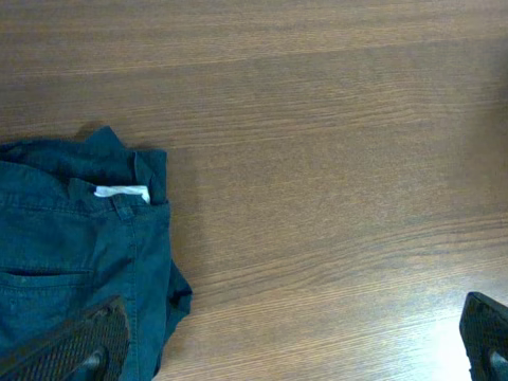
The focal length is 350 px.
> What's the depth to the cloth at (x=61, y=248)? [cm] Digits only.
31.6
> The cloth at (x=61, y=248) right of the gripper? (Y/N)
N
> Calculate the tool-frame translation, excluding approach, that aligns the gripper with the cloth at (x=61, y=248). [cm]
left 21.8; down 11.5
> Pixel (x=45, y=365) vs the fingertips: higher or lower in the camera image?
lower
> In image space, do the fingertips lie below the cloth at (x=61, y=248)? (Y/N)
Y
